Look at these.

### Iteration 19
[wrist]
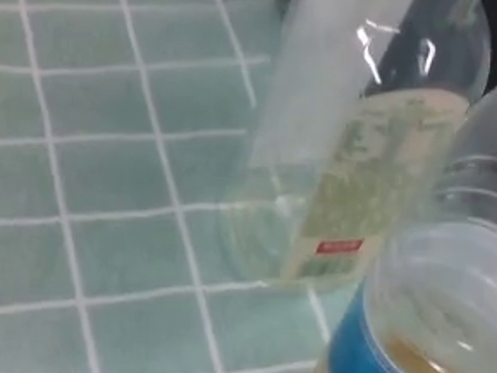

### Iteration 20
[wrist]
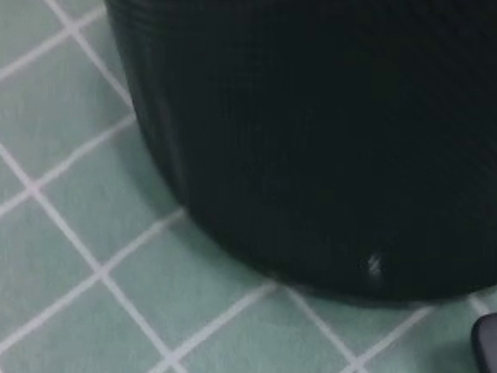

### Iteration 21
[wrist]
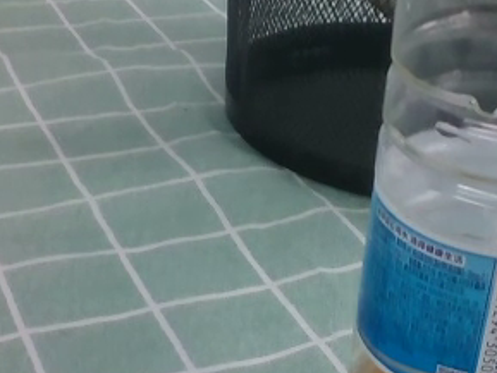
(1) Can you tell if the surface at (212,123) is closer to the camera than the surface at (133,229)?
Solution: nope
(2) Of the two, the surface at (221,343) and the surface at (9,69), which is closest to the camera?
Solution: the surface at (221,343)
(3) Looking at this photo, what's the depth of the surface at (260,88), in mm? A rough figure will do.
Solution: 501 millimeters
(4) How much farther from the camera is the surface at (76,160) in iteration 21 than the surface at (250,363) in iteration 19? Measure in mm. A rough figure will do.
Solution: 70 millimeters
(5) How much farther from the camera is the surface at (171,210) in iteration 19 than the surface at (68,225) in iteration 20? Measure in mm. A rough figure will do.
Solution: 73 millimeters
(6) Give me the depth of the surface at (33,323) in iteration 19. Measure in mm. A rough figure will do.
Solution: 394 millimeters
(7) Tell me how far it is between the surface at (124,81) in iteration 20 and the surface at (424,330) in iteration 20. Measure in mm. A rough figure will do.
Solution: 142 millimeters
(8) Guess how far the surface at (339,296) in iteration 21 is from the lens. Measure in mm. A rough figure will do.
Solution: 391 millimeters
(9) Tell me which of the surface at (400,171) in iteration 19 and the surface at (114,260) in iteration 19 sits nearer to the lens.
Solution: the surface at (400,171) in iteration 19
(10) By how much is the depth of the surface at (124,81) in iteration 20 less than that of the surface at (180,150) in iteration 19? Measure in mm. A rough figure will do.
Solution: 74 millimeters
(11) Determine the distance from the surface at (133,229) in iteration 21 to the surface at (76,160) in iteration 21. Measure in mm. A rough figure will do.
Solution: 64 millimeters
